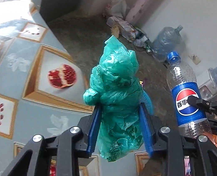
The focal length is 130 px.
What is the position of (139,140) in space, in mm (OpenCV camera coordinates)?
(30, 52, 116)

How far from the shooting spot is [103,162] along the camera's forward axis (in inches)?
7.18

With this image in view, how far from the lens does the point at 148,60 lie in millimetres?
1283

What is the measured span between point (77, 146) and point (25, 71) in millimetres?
196

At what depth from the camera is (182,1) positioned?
1028 millimetres

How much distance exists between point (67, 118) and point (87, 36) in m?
1.003

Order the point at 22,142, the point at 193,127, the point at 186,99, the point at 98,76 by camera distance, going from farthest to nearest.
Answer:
1. the point at 186,99
2. the point at 193,127
3. the point at 22,142
4. the point at 98,76

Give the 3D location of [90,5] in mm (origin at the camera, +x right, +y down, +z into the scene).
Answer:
(-214, -859, 1131)

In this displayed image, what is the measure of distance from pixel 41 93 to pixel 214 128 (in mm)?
357

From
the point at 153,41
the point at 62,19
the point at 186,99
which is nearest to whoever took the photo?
the point at 186,99

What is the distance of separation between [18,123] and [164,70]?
1.427 meters

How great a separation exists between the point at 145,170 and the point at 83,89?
722 mm

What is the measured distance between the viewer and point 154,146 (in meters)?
0.068

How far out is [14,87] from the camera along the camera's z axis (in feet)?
0.581

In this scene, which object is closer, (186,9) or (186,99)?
(186,99)

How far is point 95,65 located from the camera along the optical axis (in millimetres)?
931

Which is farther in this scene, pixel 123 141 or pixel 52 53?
pixel 52 53

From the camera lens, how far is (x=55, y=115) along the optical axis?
0.629ft

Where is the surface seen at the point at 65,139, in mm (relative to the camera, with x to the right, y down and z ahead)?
(-27, 32, 71)

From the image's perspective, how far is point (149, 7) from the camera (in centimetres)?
129.5

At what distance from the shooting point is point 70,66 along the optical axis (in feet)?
0.828
